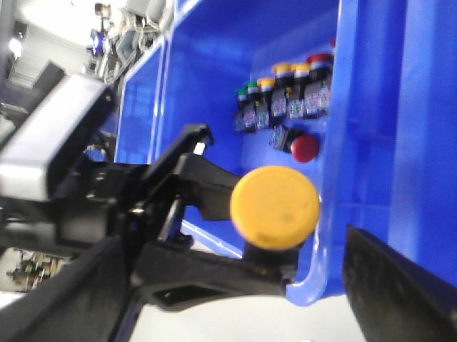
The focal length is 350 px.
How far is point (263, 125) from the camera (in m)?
0.554
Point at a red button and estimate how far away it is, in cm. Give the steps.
Position in the image: (305, 146)
Endpoints: (293, 154), (317, 142)
Size in the image = √((317 - 293)² + (154 - 142)²) = 27 px
Actual size ≈ 3.6 cm
Depth = focal length · actual size / size in the image = 350 · 3.6 / 27 = 46.7 cm
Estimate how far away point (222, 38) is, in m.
0.604
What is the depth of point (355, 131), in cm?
22.1
